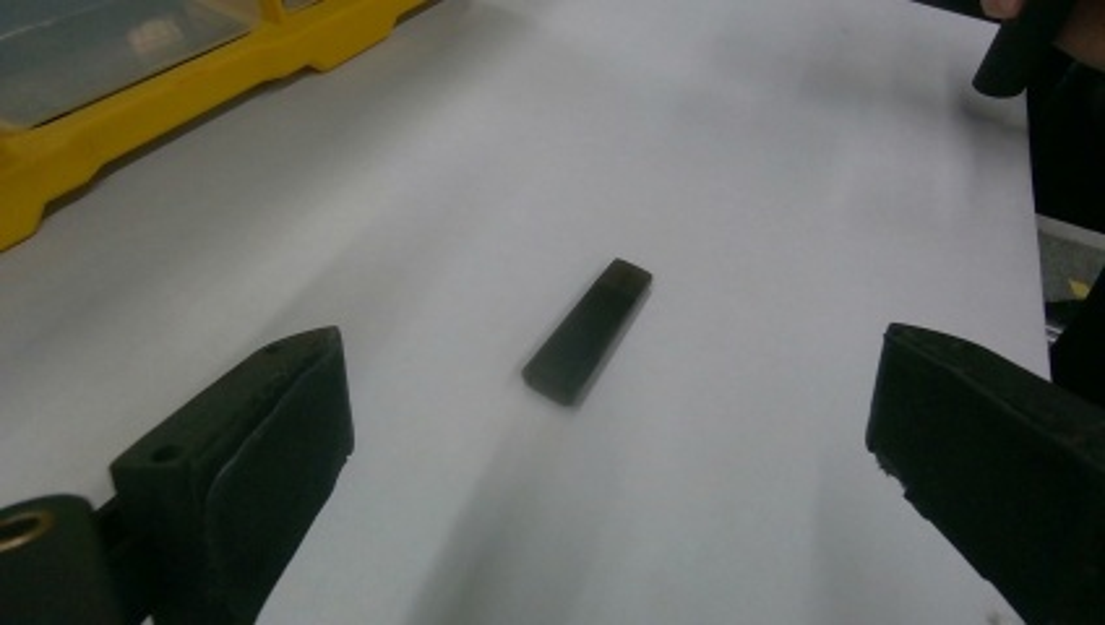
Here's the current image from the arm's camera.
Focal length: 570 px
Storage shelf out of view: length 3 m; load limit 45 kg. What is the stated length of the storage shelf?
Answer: The stated length of the storage shelf is 3 m.
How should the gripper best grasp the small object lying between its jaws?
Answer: Gently, across its narrow sides.
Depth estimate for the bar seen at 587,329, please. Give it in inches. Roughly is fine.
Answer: 7 inches.
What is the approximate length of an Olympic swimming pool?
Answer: About 50 metres.
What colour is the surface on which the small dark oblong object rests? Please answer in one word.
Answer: White
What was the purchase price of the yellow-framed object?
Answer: The price of the yellow-framed object cannot be determined from the photo.
